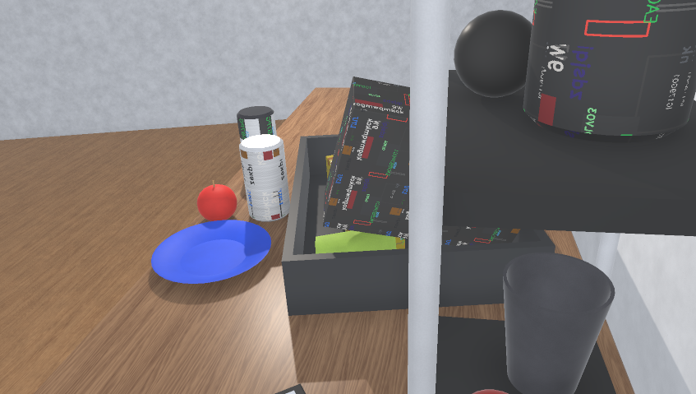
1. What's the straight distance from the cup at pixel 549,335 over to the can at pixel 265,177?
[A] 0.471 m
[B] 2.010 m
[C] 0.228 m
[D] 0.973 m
[A] 0.471 m
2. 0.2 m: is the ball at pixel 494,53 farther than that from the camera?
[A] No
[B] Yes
[B] Yes
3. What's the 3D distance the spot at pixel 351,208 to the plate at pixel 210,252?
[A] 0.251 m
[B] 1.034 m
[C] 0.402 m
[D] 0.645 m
[A] 0.251 m
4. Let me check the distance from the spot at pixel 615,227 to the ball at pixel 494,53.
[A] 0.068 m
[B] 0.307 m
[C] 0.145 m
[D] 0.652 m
[C] 0.145 m
